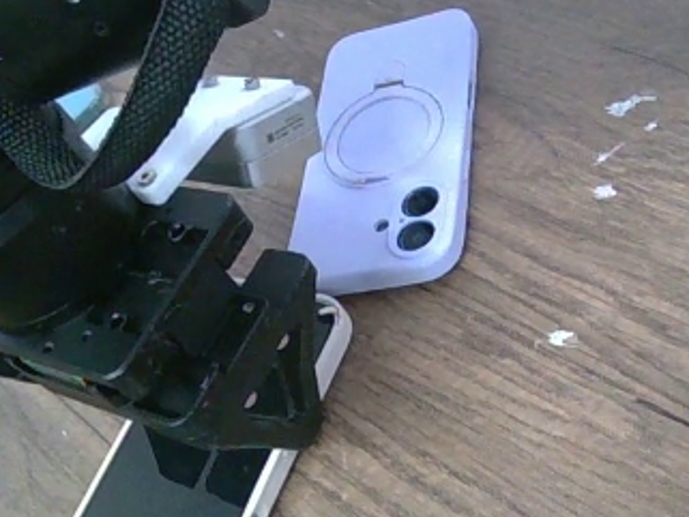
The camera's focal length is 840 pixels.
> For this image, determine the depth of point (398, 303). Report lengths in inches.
13.2 inches or so.
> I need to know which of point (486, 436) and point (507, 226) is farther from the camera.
Point (507, 226) is more distant.
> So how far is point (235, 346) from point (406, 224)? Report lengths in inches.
4.5 inches
